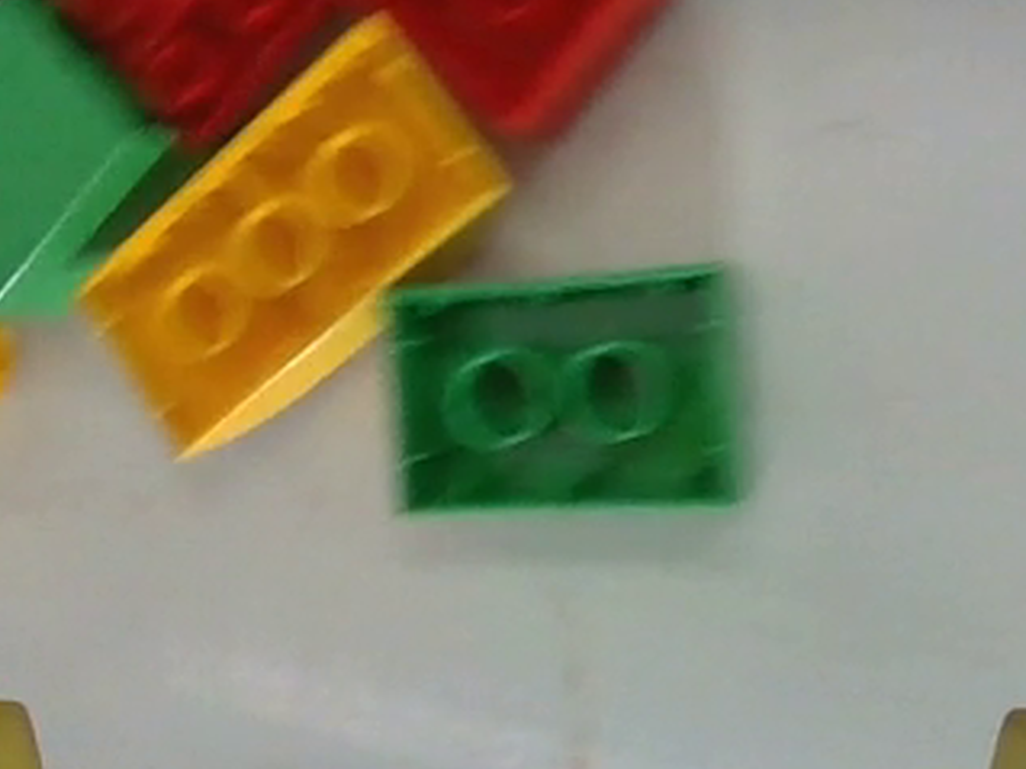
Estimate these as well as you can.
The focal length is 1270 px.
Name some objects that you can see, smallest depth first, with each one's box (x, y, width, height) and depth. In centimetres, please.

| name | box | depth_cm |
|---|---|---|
| green toy brick | [389, 267, 351, 245] | 17.0 |
| yellow toy brick | [84, 16, 424, 438] | 18.5 |

